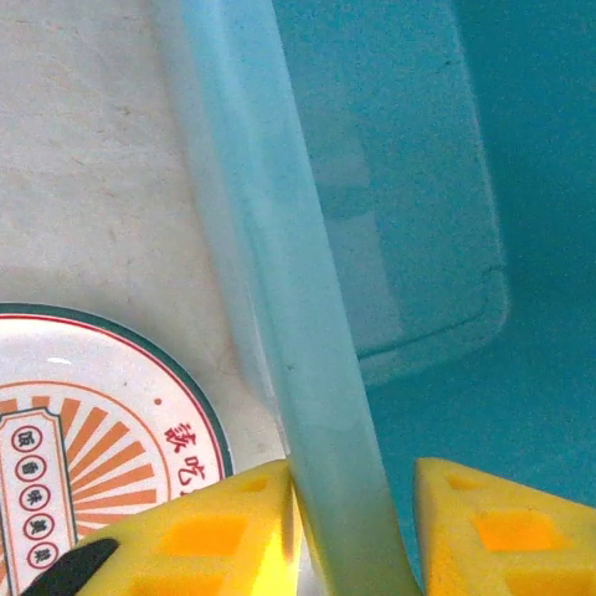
Relative to the end effector, the sunburst plate at pixel x=75, y=447 falls on the left.
The remaining forward travel before the fingers are even with the sunburst plate at pixel x=75, y=447 is 98 millimetres.
